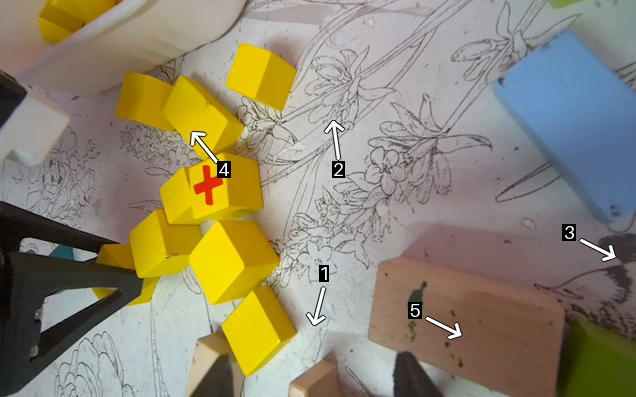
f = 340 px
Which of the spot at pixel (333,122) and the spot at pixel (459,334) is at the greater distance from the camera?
the spot at pixel (333,122)
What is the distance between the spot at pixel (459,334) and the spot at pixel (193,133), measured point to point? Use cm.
about 18.1 cm
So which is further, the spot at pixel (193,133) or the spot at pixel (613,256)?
the spot at pixel (193,133)
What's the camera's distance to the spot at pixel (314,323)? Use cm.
about 17.9 cm
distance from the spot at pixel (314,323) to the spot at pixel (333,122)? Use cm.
about 10.0 cm
